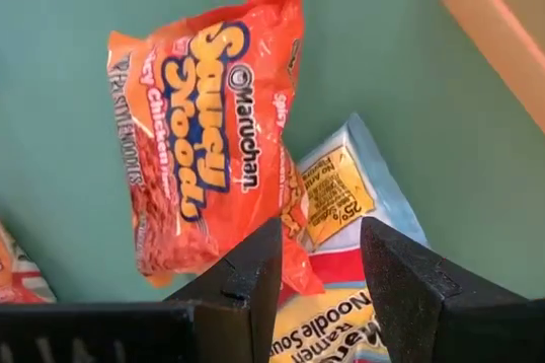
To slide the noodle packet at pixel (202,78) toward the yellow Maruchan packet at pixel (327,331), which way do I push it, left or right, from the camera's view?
right
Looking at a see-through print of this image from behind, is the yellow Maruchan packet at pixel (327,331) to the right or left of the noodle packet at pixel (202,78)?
left
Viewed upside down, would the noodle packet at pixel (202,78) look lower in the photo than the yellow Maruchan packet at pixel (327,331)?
yes
